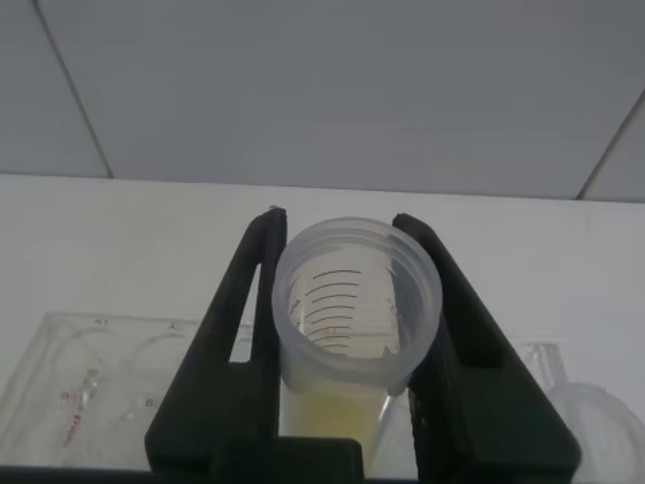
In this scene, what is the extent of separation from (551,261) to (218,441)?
0.321 meters

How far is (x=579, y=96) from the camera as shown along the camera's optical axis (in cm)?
30.3

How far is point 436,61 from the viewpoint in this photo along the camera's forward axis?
289 millimetres

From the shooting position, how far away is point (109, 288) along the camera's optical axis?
298 mm

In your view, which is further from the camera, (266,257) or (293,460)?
(266,257)

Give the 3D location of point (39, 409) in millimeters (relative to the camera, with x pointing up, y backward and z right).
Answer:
(-96, -240, -163)

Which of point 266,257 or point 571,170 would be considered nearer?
point 266,257

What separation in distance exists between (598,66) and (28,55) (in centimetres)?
38.3

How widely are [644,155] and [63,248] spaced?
0.443m

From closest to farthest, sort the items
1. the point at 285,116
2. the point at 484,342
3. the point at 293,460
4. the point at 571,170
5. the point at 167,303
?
the point at 293,460 < the point at 484,342 < the point at 167,303 < the point at 285,116 < the point at 571,170

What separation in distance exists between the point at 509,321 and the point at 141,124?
30.4 centimetres

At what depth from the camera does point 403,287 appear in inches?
3.99

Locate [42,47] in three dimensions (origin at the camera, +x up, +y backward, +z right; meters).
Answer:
(0.134, -0.290, -0.193)

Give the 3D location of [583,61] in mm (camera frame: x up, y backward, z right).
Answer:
(115, -285, 166)

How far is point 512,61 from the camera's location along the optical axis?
28.7 cm

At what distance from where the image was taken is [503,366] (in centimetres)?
7.9

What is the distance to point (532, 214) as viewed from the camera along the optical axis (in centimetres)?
35.9

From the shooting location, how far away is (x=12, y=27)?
279 millimetres

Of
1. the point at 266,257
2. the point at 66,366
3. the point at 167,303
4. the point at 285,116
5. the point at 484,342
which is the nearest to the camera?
the point at 484,342

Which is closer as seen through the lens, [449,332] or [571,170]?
[449,332]

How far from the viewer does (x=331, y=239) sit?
103 millimetres

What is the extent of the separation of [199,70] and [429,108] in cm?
16.4

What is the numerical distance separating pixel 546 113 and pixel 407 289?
274 mm
